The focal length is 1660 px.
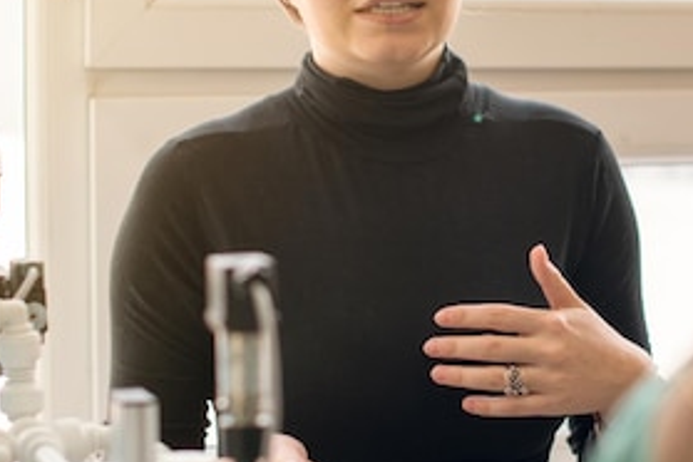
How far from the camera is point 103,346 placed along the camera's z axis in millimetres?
2090

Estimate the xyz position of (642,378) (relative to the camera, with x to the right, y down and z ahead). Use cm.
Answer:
(28, 14, 157)

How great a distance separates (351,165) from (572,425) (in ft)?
1.26

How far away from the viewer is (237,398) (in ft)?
2.83

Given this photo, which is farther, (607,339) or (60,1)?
(60,1)

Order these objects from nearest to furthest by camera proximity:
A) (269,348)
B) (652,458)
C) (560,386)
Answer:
1. (652,458)
2. (269,348)
3. (560,386)

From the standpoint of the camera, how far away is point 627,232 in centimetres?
185

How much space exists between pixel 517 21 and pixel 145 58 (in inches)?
20.1

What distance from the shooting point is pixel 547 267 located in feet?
5.20

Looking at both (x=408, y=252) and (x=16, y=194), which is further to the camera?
(x=16, y=194)

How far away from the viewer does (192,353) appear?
1.73 metres

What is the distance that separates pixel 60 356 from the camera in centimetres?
209

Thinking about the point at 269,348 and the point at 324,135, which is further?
the point at 324,135

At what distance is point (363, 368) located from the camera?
1.69 meters

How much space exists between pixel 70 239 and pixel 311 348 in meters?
0.52

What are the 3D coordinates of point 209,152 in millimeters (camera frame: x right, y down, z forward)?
(-143, -82, 1759)

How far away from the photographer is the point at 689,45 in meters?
2.35

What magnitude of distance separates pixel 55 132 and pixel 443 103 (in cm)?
54

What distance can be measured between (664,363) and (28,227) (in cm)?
92

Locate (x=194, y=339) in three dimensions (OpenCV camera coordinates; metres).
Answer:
(-0.15, 0.11, 1.73)

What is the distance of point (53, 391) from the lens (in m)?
2.09

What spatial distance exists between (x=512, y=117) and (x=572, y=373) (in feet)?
1.26

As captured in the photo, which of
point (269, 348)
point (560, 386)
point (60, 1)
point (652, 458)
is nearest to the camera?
point (652, 458)
